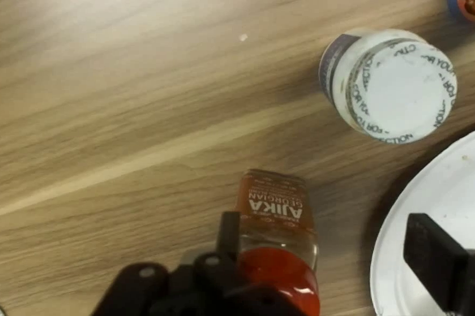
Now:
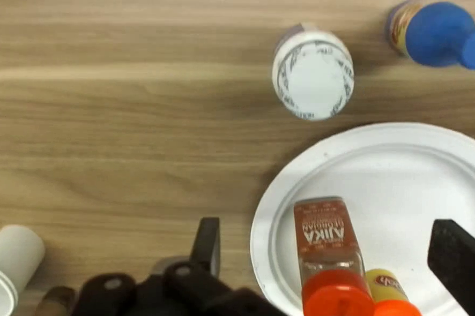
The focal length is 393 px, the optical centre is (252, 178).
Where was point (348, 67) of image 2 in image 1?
[443, 60]
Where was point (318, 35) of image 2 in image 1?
[382, 35]
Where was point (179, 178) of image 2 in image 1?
hidden
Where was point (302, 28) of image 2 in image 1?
[353, 36]
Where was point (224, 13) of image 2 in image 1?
[250, 53]
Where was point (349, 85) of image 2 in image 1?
[450, 83]
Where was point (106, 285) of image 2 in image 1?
on the gripper
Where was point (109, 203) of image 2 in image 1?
hidden
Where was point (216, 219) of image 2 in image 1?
on the gripper
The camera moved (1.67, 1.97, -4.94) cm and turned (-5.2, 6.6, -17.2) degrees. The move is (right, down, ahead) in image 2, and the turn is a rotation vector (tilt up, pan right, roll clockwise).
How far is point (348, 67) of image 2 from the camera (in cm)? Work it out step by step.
In image 1: (443, 60)
Lens distortion: small
Without the rotation = (443, 60) rotated by (5.2, -6.6, 17.2) degrees = (424, 82)
Parallax in x = 424 - 348 = 76 px
Pixels from centre = 424 - 252 = 172 px
Depth = (focal length * move right - pixels from centre * move ahead) / parallax = (393 * 1.67 - 172 * (-4.94)) / 76 = (656.31 - (-849.68)) / 76 = 1505.99 / 76 = 19.8 cm
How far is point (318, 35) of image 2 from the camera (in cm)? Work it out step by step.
In image 1: (382, 35)
Lens distortion: small
Without the rotation = (382, 35) rotated by (5.2, -6.6, 17.2) degrees = (378, 39)
Parallax in x = 378 - 318 = 60 px
Pixels from centre = 378 - 252 = 126 px
Depth = (focal length * move right - pixels from centre * move ahead) / parallax = (393 * 1.67 - 126 * (-4.94)) / 60 = (656.31 - (-622.44)) / 60 = 1278.75 / 60 = 21.3 cm
